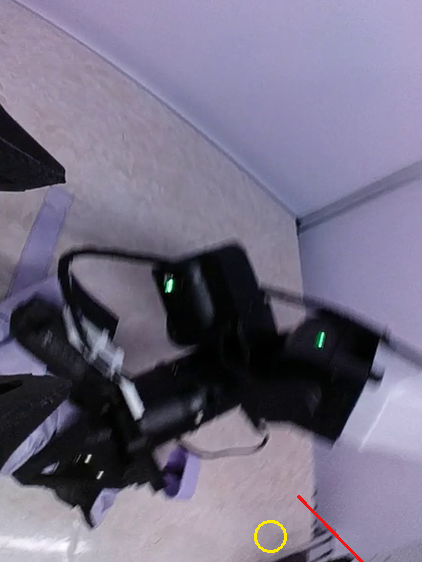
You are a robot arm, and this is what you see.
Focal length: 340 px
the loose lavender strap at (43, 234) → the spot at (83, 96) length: 24 cm.
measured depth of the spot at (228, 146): 67 cm.
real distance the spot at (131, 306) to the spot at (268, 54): 47 cm.
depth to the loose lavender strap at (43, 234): 31 cm.
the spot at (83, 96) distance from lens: 40 cm.
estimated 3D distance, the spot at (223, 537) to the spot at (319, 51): 75 cm.
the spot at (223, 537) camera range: 33 cm.
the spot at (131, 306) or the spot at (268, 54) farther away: The spot at (268, 54).
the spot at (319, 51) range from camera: 46 cm.
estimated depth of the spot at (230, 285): 22 cm.
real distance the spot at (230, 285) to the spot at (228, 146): 53 cm.
